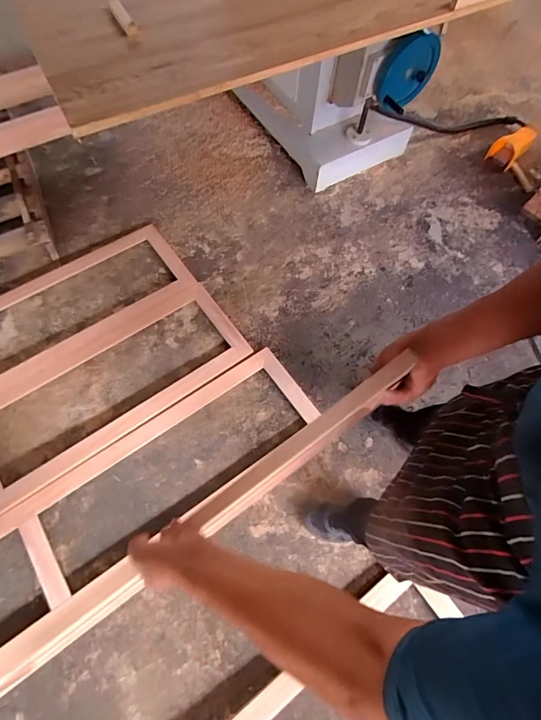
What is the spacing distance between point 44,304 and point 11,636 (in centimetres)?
109.3

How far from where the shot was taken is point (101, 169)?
71.84 inches

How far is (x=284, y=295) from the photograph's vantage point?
1.61 metres

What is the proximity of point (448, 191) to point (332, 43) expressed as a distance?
1.31 metres

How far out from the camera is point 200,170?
1.89 m

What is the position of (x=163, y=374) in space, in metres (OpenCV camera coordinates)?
(-0.403, 0.053, 1.454)

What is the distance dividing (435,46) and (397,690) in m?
1.94

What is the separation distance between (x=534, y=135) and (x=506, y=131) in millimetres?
140

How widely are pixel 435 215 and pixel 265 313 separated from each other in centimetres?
99.0

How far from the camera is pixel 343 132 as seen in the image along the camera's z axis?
1.84m

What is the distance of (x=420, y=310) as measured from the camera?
159.5 cm

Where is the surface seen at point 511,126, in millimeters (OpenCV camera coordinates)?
(1286, -1253, 2071)

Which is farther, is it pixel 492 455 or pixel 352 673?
pixel 492 455

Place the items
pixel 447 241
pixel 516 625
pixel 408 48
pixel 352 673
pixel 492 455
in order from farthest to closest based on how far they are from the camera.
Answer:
pixel 447 241
pixel 408 48
pixel 492 455
pixel 352 673
pixel 516 625

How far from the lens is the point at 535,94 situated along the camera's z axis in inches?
84.01

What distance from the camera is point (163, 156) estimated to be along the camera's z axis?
190.9 cm

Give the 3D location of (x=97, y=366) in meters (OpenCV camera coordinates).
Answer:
(-0.656, 0.023, 1.451)

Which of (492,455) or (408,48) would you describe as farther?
(408,48)

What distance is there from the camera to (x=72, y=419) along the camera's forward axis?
1.35 m

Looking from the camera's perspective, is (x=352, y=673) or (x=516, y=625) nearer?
(x=516, y=625)

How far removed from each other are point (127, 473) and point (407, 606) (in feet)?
3.15

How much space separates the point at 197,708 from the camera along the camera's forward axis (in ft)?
3.60

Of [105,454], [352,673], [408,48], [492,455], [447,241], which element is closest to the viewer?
[352,673]
